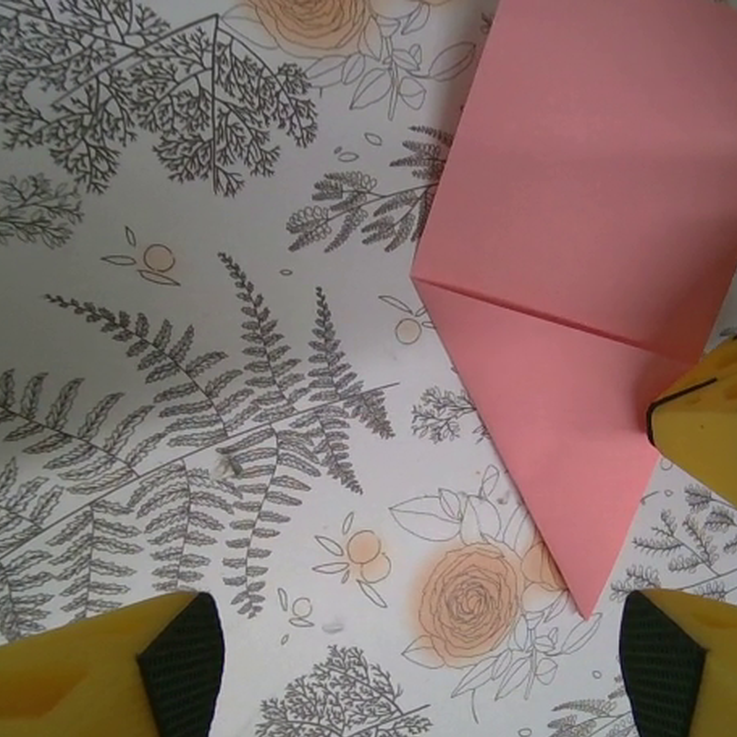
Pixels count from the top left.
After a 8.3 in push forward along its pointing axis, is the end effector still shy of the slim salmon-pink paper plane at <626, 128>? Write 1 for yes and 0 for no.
0
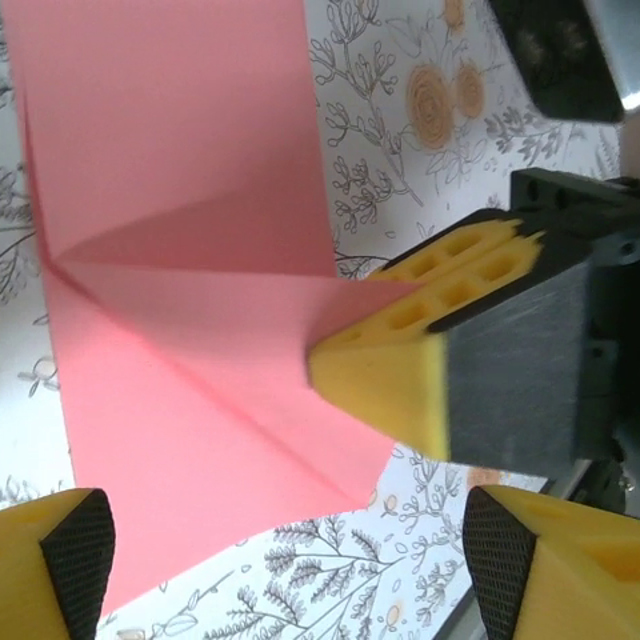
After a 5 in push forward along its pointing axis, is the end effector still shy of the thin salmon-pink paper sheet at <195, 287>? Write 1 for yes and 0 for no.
0
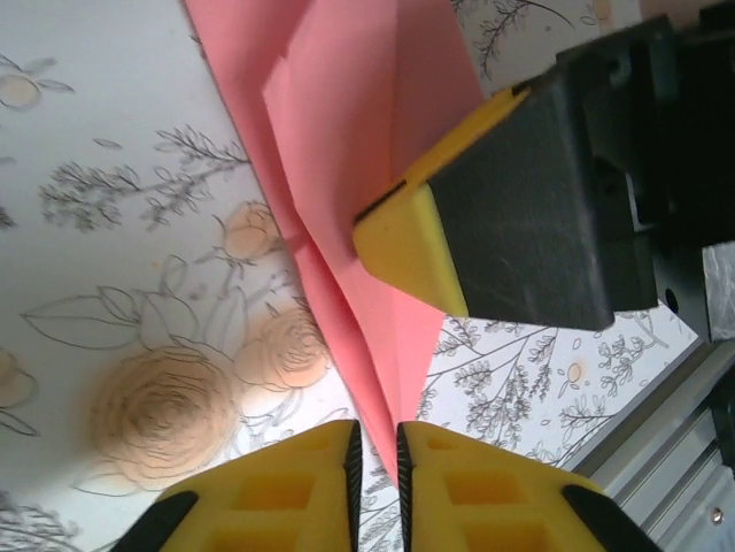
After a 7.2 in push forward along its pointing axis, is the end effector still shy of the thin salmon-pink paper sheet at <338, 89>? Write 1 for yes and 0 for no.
0
